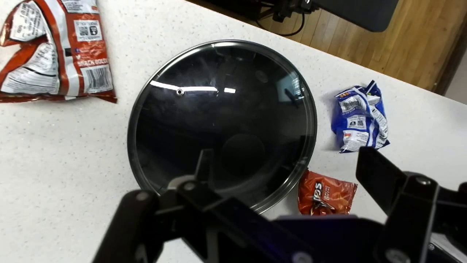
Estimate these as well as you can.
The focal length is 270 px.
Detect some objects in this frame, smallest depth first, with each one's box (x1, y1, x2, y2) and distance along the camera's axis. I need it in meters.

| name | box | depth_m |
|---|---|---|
| large red chip bag | [0, 0, 116, 103] | 0.297 |
| black pan with glass lid | [128, 40, 317, 213] | 0.352 |
| blue snack bag | [331, 81, 390, 153] | 0.480 |
| small red snack bag | [298, 170, 358, 215] | 0.497 |

